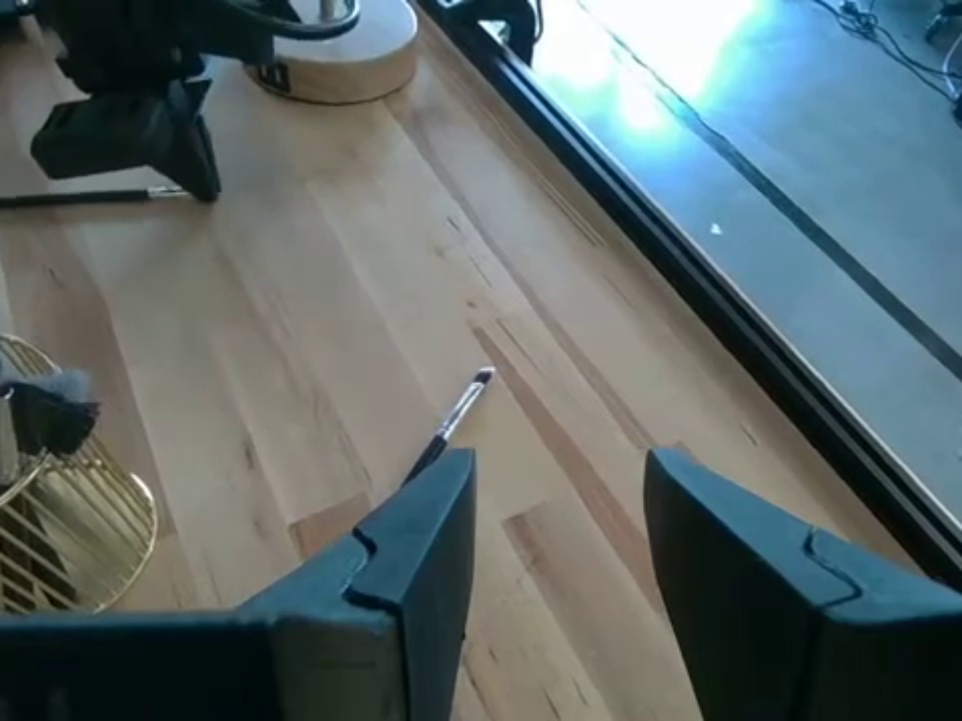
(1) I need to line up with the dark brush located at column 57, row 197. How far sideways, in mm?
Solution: Looks like 291 millimeters left.
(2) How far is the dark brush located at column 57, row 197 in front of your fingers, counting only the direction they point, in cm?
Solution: 31.4 centimeters along the approach axis.
